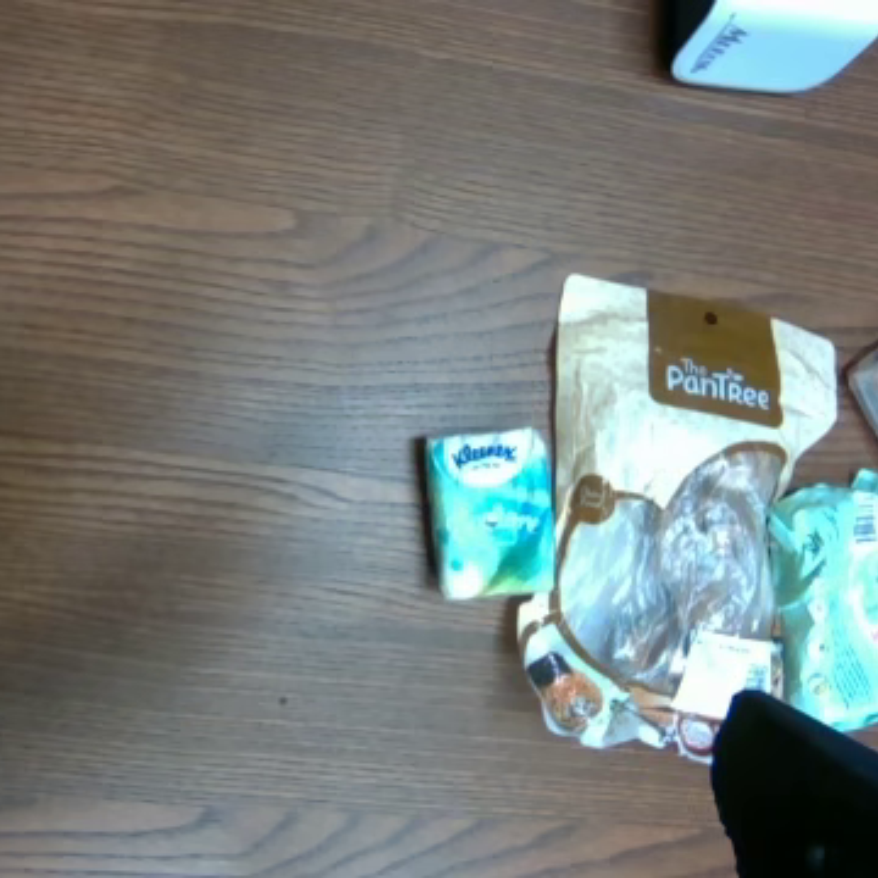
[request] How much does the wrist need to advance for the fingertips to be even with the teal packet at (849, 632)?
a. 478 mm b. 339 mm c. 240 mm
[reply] c.
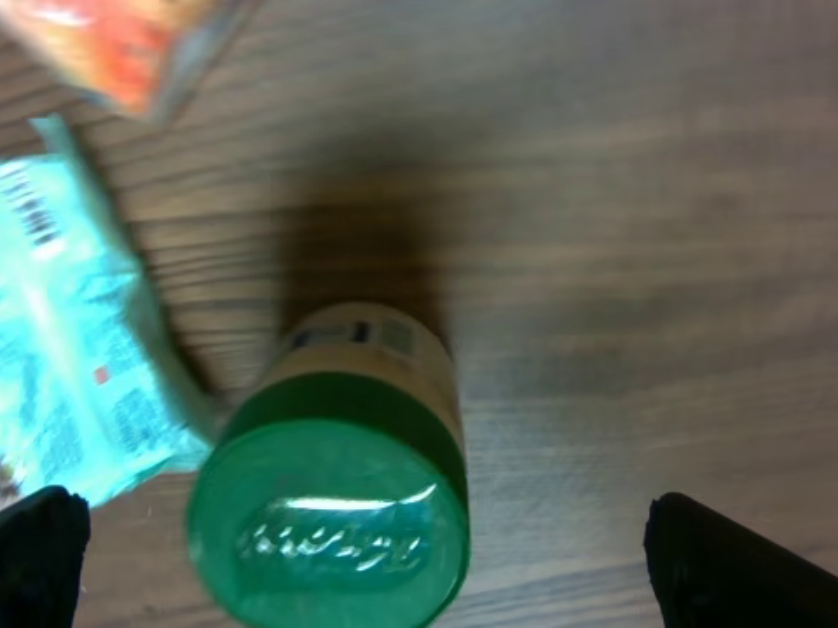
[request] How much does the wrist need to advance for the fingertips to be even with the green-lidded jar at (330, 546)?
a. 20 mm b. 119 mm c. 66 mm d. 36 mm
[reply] a.
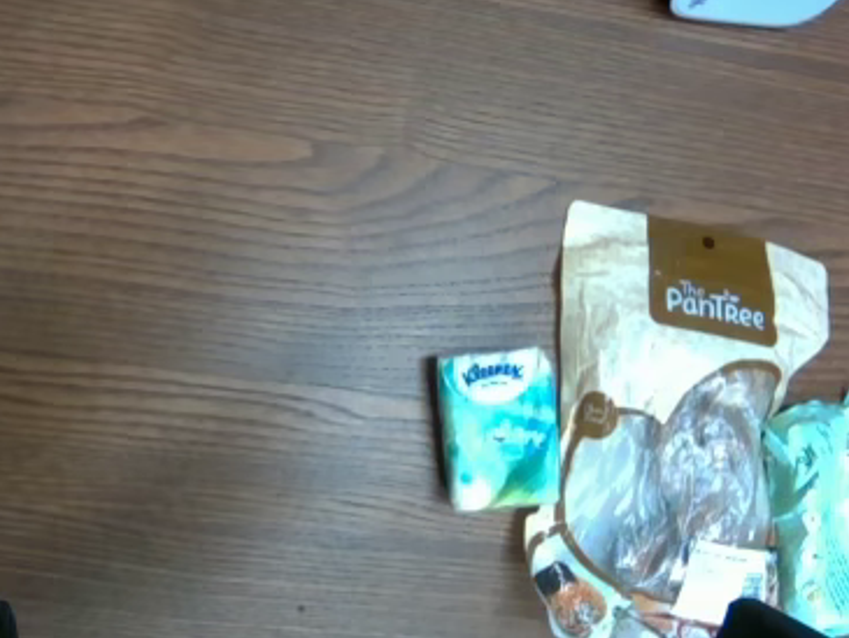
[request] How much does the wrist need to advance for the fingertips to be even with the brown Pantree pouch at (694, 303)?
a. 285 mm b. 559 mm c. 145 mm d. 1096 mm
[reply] a.
